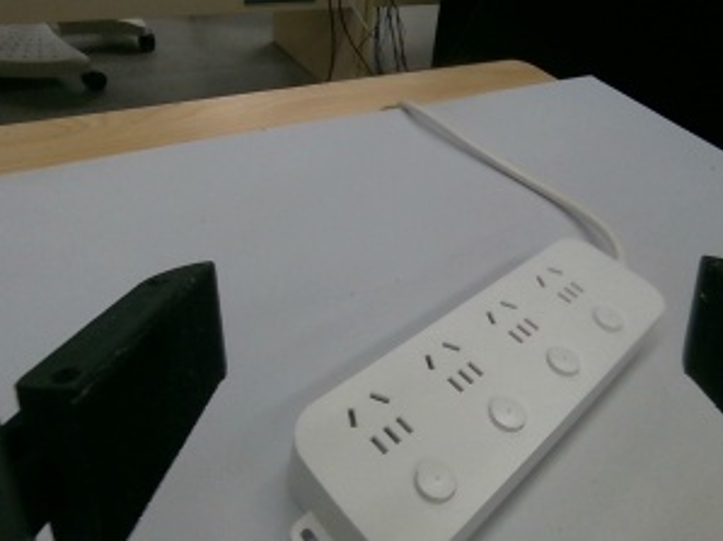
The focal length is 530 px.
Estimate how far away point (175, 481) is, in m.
0.196
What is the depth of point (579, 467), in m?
0.228
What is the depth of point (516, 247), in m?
0.336
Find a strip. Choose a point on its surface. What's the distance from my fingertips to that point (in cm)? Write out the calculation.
Where the fingertips would meet: at (443, 286), depth ≈ 11.4 cm
Strip: at (492, 385), depth ≈ 21.5 cm
Forward = object depth − fingertip depth = 21.5 − 11.4 = 10.1 cm
Right of the fingertips ≈ 2.8 cm
Down from the fingertips ≈ 4.7 cm
Distance = √(forward² + right² + down²) = √(10.1² + 2.8² + 4.7²) = 11.5 cm
